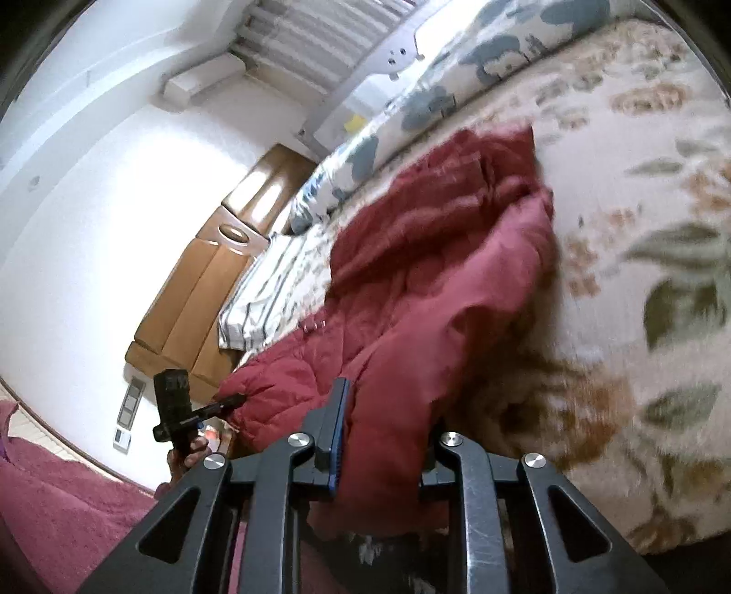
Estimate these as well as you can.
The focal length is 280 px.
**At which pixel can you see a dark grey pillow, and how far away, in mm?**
dark grey pillow not found

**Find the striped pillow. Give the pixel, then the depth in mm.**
(261,297), 1238 millimeters

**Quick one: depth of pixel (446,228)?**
roughly 349 millimeters

